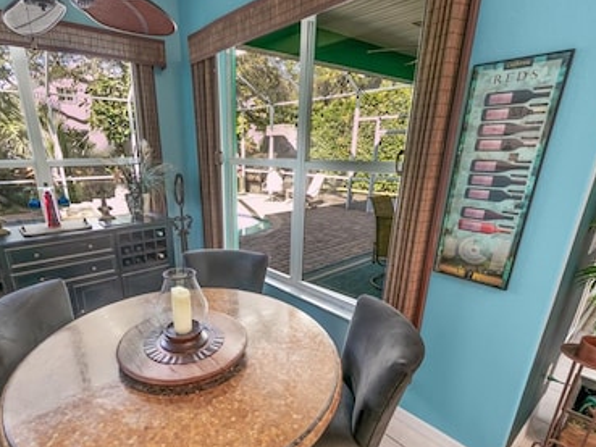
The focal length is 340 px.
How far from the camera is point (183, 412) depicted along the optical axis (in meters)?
0.83

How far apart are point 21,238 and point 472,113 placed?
8.57 feet

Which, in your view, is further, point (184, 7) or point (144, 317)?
point (184, 7)

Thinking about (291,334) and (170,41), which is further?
(170,41)

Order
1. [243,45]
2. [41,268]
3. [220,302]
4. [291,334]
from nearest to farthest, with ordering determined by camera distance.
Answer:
[291,334] < [220,302] < [41,268] < [243,45]

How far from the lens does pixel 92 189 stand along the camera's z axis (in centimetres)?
281

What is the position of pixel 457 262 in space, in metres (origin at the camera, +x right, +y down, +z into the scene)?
(0.70, 0.20, 1.64)

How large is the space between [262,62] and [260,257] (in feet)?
5.93

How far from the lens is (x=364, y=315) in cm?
141

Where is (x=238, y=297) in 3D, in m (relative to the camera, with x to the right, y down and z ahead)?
(-0.31, 0.37, 1.57)

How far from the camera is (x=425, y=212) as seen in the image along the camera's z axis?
165cm

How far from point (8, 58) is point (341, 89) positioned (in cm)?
272

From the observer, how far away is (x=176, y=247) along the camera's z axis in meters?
3.31

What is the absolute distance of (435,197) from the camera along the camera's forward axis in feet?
5.41

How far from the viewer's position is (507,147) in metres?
1.49

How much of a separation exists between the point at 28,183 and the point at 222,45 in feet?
6.09

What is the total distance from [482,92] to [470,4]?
33cm

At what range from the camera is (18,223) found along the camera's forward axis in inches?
92.1

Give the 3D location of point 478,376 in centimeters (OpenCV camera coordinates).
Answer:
(82, 74, 164)

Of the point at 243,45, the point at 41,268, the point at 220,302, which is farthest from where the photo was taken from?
the point at 243,45

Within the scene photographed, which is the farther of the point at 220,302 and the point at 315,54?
the point at 315,54

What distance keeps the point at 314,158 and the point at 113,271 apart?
1715 millimetres

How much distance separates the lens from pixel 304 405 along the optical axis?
0.90 meters
